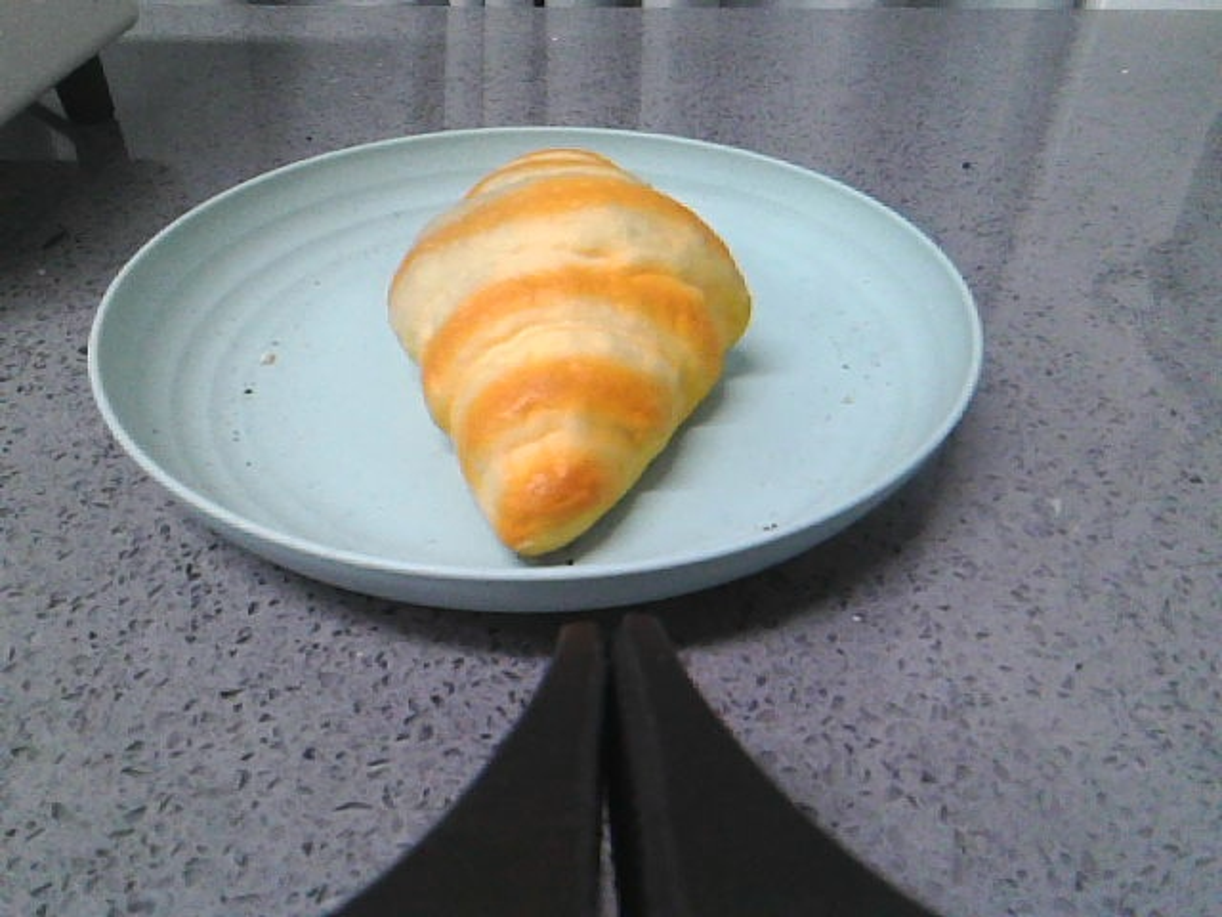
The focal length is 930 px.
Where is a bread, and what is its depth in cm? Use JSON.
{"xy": [568, 337], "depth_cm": 19.3}
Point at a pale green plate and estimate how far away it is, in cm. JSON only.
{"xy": [251, 381], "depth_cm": 23.7}
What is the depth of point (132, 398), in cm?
19.7
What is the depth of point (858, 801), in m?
0.152
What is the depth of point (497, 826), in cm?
7.2
